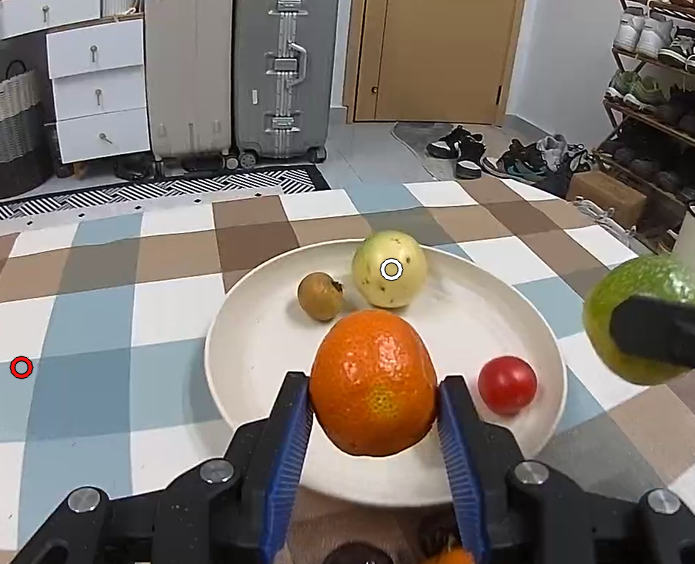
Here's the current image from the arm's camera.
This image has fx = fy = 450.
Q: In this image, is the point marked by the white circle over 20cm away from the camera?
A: yes
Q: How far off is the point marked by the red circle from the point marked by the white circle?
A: Around 31.6cm.
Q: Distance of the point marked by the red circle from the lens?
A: That's 29.2cm.
